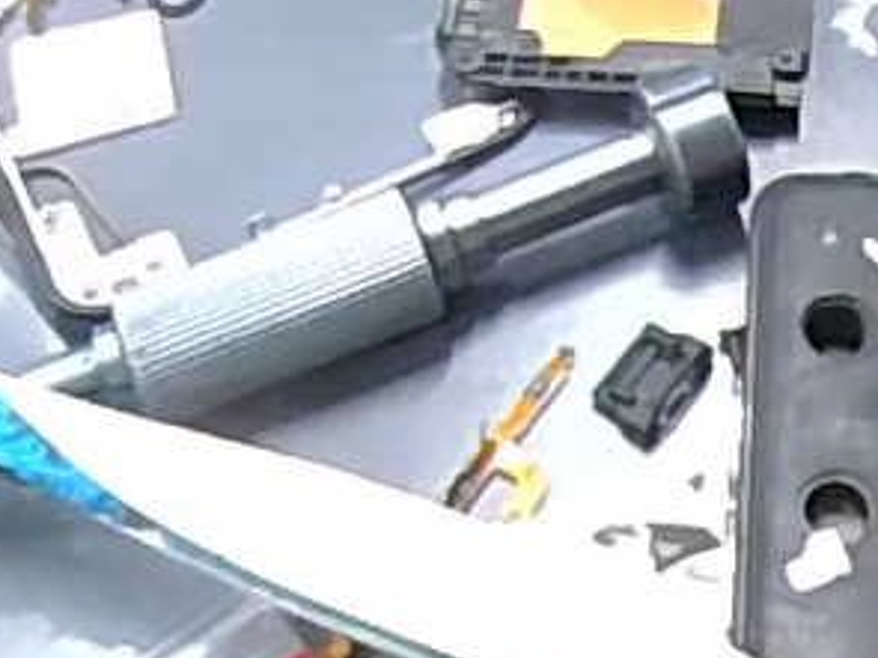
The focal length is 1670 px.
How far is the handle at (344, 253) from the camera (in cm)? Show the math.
Edges: (50, 388), (738, 121)
Physical span ~ 8.4 cm
Span in the image = sqrt((738 - 50)**2 + (388 - 121)**2) = 738 px
Distance from the camera = focal length * physical span / span in the image = 1670 * 8.4 / 738 = 19.0 cm
